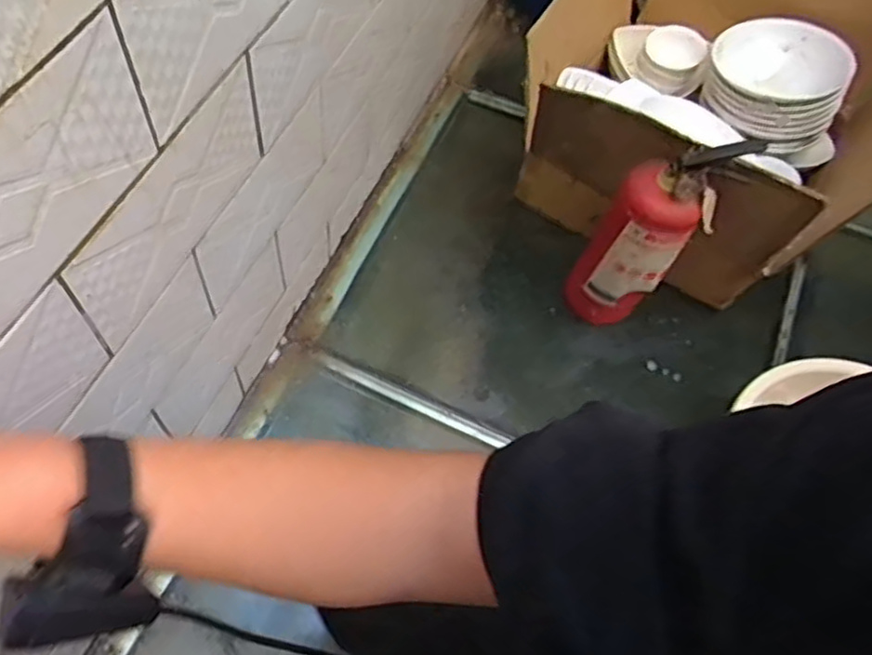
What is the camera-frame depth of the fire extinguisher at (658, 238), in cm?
96.2
